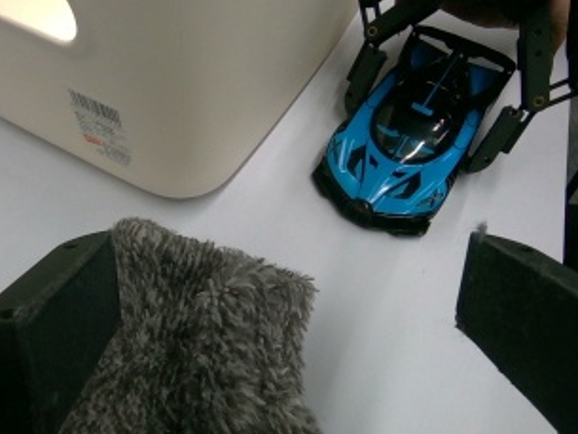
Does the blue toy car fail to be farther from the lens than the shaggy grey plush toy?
no
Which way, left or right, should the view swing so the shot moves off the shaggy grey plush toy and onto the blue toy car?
right
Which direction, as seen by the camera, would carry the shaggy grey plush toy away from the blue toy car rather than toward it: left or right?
left
